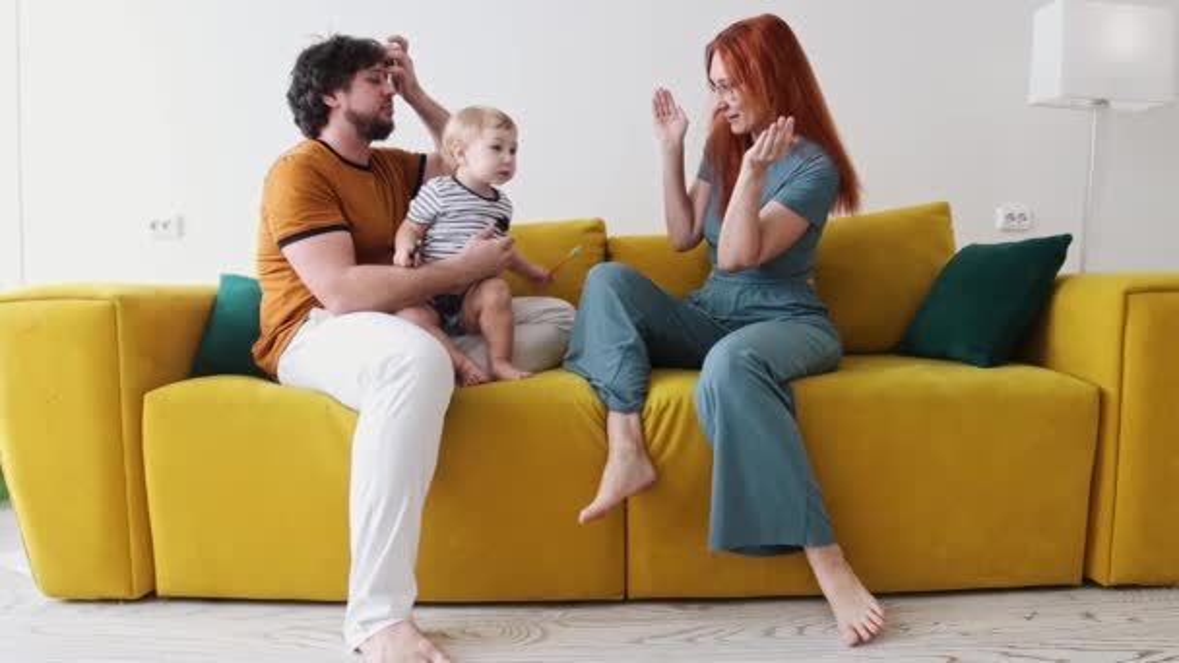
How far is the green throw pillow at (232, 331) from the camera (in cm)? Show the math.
Edges: (228, 273), (228, 374)
Physical size ≈ 21.6 cm
Size in pixels = 374 − 273 = 101 px
Focal length ≈ 850 px
Distance = focal length × physical size / size in pixels = 850 × 21.6 / 101 = 181.8 cm
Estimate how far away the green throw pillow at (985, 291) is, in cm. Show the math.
Edges: (898, 351), (1070, 234)
Physical size ≈ 44.4 cm
Size in pixels = √((1070 − 898)² + (351 − 234)²) = 208 px
Distance = focal length × physical size / size in pixels = 850 × 44.4 / 208 = 181.4 cm
